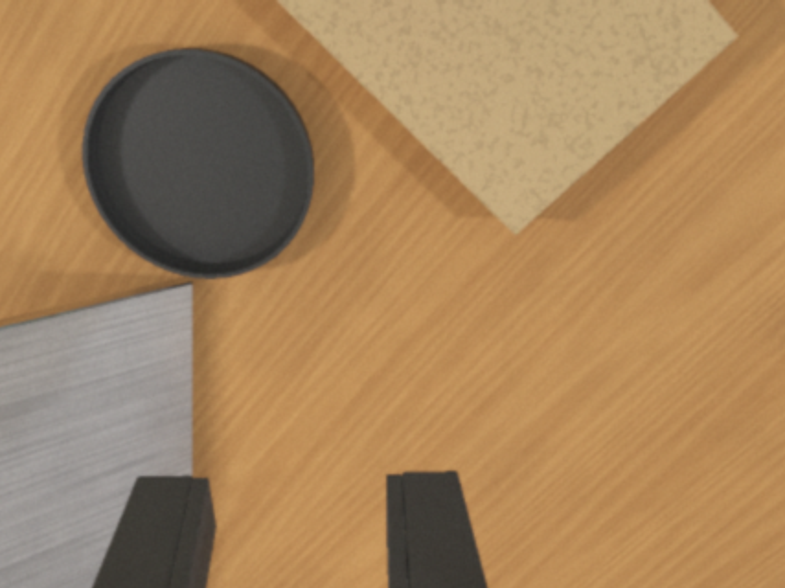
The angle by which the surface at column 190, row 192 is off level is 0 degrees.
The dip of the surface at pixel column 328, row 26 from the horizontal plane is 0 degrees.
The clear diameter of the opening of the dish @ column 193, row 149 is 1.9 in.
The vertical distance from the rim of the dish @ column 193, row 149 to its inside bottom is 0.2 in.
